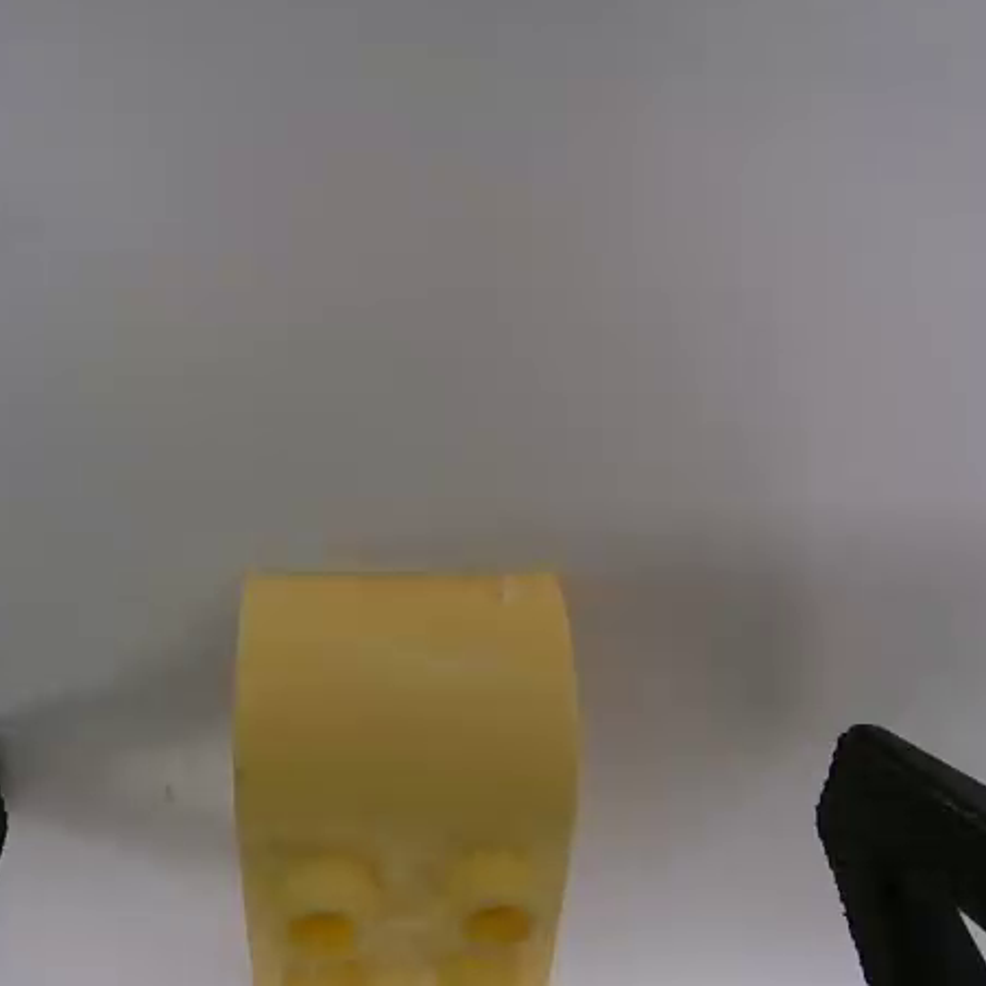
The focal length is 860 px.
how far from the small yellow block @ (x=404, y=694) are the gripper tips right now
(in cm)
2.1
